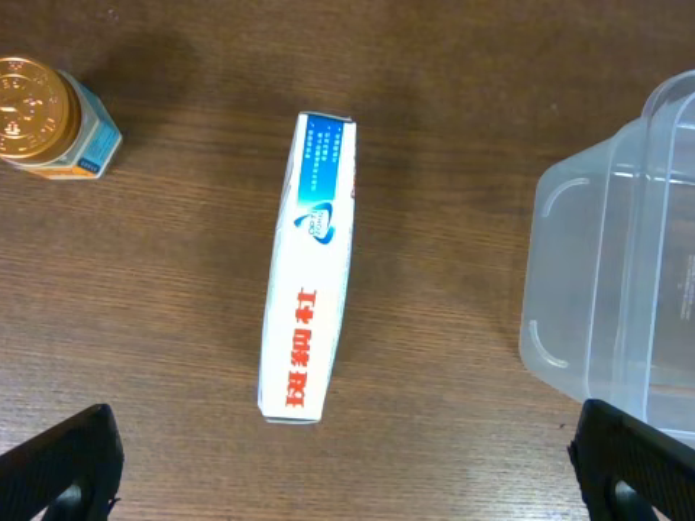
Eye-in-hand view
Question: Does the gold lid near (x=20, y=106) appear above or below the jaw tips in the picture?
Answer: above

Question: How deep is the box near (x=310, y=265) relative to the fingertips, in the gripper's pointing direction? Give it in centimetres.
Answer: 9.6 cm

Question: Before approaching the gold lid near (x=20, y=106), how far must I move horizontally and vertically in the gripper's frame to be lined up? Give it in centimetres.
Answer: 12.2 cm to the left, 4.8 cm up

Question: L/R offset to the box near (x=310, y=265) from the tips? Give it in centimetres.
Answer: 1.6 cm to the left

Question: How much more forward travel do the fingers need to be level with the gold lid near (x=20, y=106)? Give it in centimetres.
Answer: 10.9 cm

